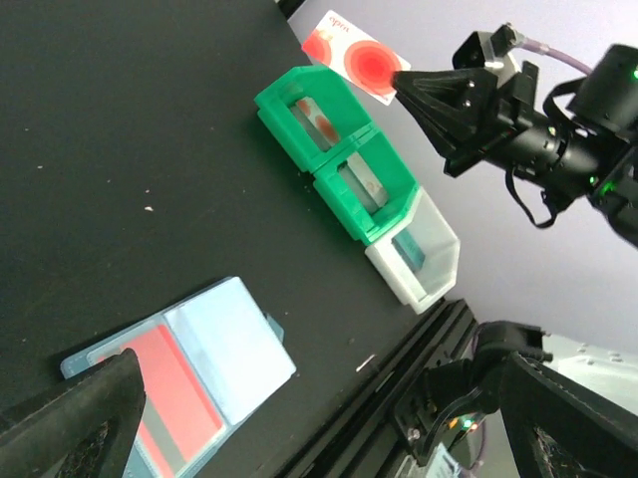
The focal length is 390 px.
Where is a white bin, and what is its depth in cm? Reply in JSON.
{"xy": [435, 246], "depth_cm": 66.1}
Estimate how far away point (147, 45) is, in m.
0.423
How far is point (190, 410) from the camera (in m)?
0.260
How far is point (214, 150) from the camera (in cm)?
42.3
